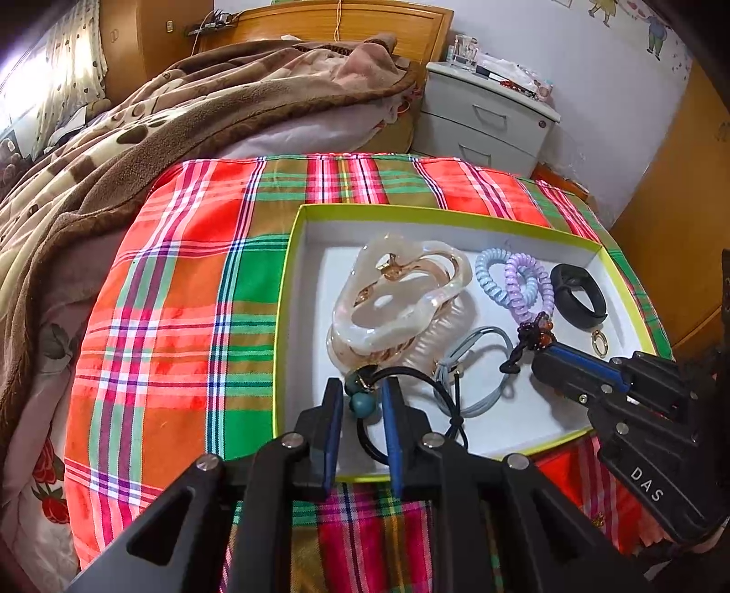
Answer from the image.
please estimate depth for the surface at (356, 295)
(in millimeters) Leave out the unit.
124

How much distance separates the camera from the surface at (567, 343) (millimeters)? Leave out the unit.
164

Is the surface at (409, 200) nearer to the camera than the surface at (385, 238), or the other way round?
surface at (385, 238)

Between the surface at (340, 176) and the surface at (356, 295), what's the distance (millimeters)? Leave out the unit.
161

